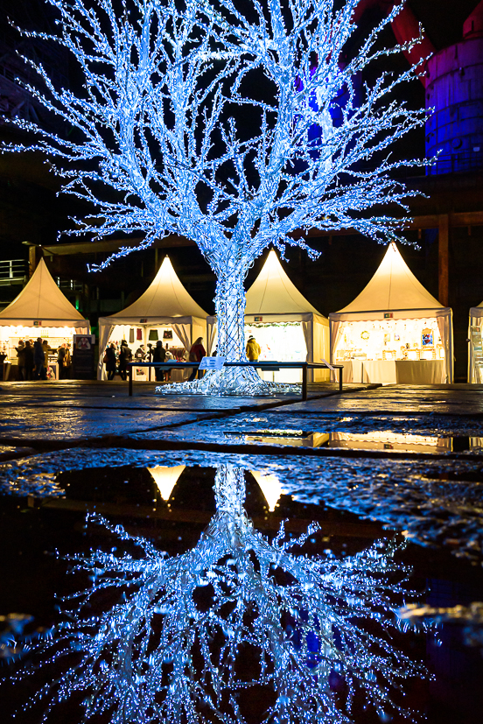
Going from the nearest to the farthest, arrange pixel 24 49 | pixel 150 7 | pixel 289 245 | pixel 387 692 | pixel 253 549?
1. pixel 387 692
2. pixel 253 549
3. pixel 150 7
4. pixel 289 245
5. pixel 24 49

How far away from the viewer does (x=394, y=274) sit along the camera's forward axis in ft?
44.6

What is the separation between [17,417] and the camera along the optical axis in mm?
2872

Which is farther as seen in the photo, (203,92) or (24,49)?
(24,49)

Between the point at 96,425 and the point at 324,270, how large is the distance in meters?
18.2

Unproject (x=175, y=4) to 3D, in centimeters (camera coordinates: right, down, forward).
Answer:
(-75, -402, 614)

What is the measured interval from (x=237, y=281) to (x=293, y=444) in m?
5.17

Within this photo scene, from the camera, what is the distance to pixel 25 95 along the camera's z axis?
3180 cm

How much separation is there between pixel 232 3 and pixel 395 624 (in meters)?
6.32

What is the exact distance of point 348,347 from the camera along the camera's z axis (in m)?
14.3

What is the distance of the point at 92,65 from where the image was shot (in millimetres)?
6409

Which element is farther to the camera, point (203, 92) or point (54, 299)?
point (54, 299)

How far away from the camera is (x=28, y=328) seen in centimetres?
1609

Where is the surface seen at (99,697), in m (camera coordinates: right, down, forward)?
(-0.11, 0.25, 0.40)

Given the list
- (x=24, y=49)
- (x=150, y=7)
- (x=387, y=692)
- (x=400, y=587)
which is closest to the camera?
(x=387, y=692)

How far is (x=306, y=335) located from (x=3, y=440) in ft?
39.9

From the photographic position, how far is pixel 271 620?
1.82ft

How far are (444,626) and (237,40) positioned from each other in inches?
270

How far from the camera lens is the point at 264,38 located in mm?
5803

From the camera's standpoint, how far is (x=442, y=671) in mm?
436

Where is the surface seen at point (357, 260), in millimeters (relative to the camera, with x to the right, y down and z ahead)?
(4151, -3634, 19707)

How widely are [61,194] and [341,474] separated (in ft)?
82.2

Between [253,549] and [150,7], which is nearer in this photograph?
[253,549]
